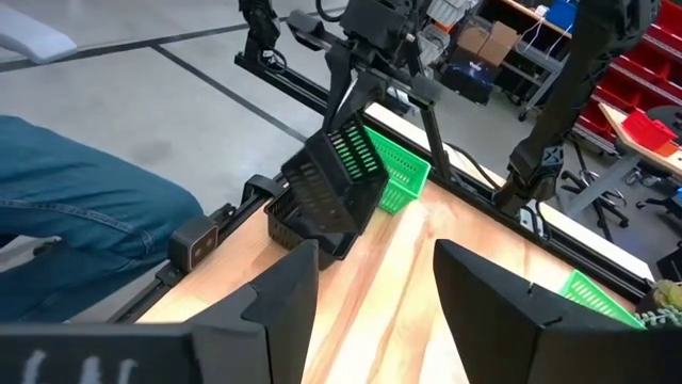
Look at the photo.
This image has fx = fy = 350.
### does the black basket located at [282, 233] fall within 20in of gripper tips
yes

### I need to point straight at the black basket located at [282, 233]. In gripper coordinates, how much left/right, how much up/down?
3.2in left / 5.2in down

